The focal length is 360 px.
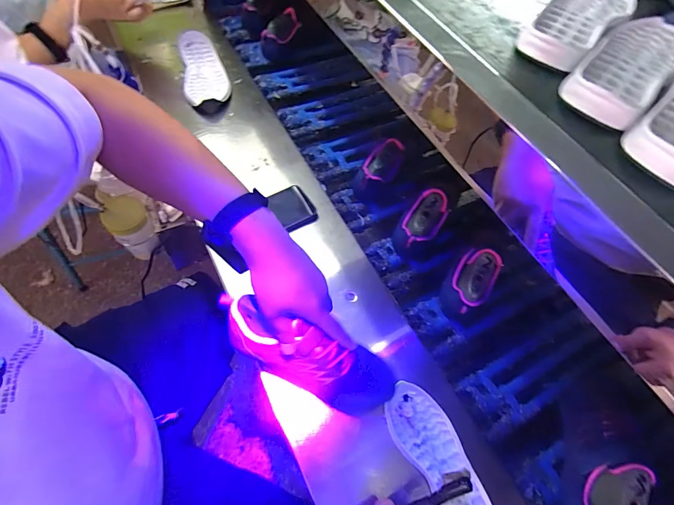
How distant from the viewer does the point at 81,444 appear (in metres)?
0.34

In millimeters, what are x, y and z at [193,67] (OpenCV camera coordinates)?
(-352, -455, 886)

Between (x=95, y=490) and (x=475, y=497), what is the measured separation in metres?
0.44

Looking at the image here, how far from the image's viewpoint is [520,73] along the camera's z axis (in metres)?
0.42

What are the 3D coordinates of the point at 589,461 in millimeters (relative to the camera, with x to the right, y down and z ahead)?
(342, 283, 487)

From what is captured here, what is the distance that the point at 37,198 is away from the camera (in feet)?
1.02

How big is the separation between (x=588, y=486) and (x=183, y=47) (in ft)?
3.87

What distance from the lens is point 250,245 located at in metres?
0.39

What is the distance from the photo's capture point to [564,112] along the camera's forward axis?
37.1 cm

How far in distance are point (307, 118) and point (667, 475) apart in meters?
0.96

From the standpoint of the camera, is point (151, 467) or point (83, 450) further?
point (151, 467)

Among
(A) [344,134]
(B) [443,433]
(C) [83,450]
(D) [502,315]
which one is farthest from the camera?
(A) [344,134]

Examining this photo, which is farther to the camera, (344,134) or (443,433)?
(344,134)

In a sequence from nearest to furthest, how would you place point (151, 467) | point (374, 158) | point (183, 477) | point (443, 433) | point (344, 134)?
point (151, 467) → point (443, 433) → point (183, 477) → point (374, 158) → point (344, 134)

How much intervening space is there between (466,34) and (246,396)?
3.859ft

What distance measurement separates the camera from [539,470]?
0.54 meters

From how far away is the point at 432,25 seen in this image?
0.41 m

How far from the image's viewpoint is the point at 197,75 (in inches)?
34.26

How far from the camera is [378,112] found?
37.31 inches

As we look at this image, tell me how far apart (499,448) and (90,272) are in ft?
4.87

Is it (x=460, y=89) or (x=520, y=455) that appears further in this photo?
(x=460, y=89)

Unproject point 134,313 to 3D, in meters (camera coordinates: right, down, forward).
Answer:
(-0.395, 0.119, 0.704)

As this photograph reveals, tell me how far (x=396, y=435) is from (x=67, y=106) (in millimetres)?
525
